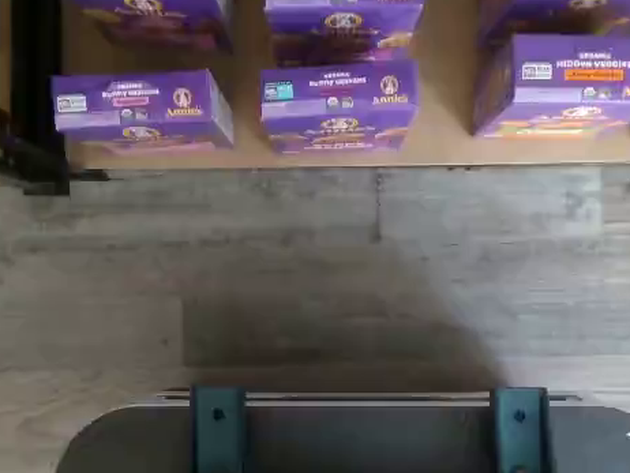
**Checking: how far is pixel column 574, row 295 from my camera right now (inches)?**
38.7 inches

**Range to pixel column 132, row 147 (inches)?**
34.3 inches

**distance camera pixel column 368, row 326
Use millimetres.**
987 millimetres

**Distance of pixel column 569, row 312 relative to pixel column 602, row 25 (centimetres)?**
33.7 centimetres

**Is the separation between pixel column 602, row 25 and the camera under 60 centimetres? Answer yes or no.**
no

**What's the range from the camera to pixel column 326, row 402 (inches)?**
26.2 inches

